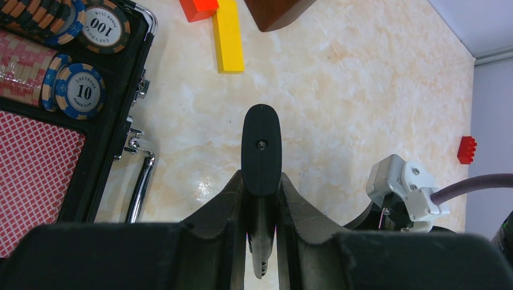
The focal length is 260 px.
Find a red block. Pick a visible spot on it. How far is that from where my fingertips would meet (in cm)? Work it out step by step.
Where the fingertips would meet: pixel (260, 179), depth: about 14.9 cm
Red block: pixel (469, 144), depth: about 62.9 cm
Forward = object depth - fingertip depth = 62.9 - 14.9 = 48.0 cm
Right of the fingertips: about 50.7 cm
Down from the fingertips: about -2.0 cm
Distance = sqrt(forward^2 + right^2 + down^2) = sqrt(48.0^2 + 50.7^2 + (-2.0)^2) = 69.8 cm
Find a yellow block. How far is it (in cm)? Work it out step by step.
Location: (225, 18)
Edge pixels: (214, 38), (240, 35)
Apparent size = sqrt((240 - 214)^2 + (38 - 35)^2) = 26 px
True size: about 2.7 cm
Distance from the camera = focal length * true size / apparent size = 260 * 2.7 / 26 = 27.0 cm
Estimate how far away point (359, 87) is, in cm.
41.4
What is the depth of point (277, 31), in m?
0.32
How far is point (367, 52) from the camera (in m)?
0.43
